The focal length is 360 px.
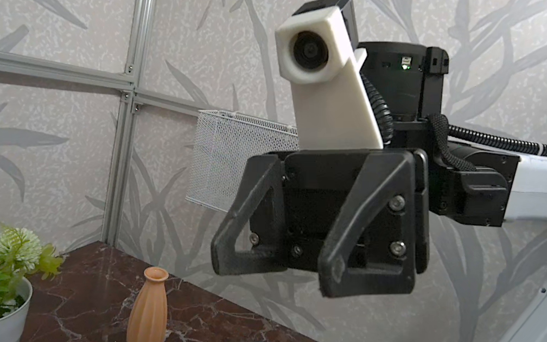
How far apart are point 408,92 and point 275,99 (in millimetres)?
537

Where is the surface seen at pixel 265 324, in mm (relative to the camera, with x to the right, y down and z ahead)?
(-20, 290, 756)

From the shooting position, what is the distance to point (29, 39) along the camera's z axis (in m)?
0.627

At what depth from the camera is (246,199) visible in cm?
18.8

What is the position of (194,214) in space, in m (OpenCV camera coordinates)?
(-0.197, 0.098, 0.881)

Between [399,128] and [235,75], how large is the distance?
0.603 meters

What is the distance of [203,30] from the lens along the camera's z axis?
2.721 ft

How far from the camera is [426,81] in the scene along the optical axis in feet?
0.921

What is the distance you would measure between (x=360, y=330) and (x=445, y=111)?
44.0 centimetres

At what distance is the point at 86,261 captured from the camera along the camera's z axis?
79.9 cm

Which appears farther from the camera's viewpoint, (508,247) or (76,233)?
(76,233)

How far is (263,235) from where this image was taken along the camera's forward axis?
21.8cm

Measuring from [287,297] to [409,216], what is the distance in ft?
2.213

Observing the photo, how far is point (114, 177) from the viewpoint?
91.3 cm

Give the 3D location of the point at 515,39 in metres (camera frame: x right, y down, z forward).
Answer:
(0.410, -0.212, 0.651)

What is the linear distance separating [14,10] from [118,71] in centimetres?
27.2

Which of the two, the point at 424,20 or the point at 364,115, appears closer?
the point at 364,115

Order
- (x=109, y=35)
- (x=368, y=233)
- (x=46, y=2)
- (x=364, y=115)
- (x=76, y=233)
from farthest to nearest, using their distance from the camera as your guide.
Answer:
(x=76, y=233)
(x=109, y=35)
(x=46, y=2)
(x=364, y=115)
(x=368, y=233)

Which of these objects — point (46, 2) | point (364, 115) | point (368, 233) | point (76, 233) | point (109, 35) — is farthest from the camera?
point (76, 233)

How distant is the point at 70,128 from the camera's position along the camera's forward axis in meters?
0.767

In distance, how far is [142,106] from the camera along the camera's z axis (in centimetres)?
89.1

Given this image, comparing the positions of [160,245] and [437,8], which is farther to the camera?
[160,245]

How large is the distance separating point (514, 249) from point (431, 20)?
408 millimetres
